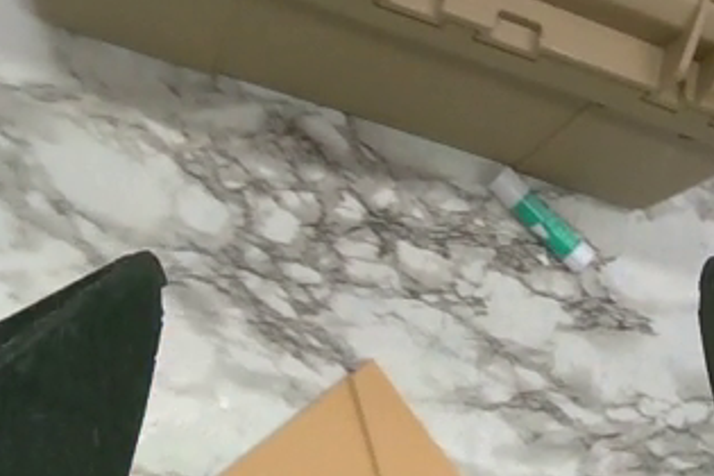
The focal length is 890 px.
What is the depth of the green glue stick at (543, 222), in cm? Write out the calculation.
Physical size ≈ 8.3 cm
Endpoints: (498, 177), (587, 267)
Size in pixels = √((587 − 498)² + (267 − 177)²) = 127 px
Distance from the camera = focal length × physical size ÷ size in pixels = 890 × 8.3 ÷ 127 = 58.2 cm
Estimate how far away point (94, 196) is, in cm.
49.1
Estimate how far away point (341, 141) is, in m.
0.56
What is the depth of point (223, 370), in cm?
48.3
